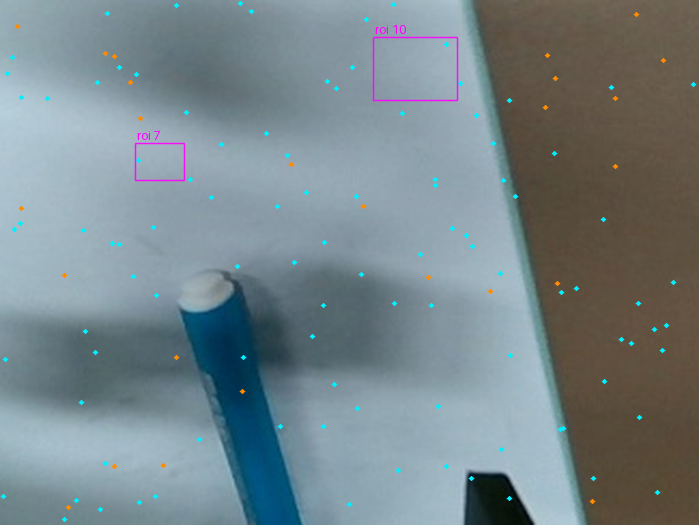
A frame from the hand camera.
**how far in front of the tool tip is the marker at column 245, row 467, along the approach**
Around 2.5 inches.

